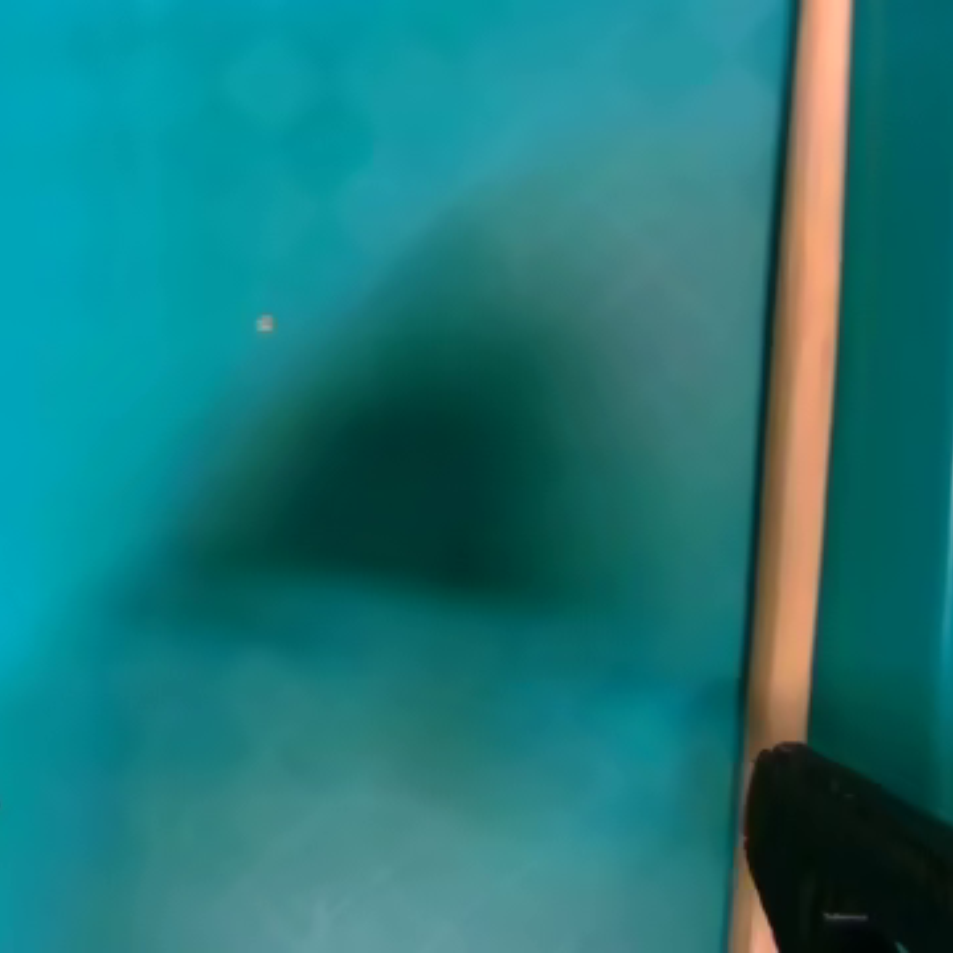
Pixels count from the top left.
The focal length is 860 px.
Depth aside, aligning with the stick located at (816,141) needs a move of 0.056 m right and 0.065 m up.
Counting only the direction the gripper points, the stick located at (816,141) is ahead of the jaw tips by 0.042 m.
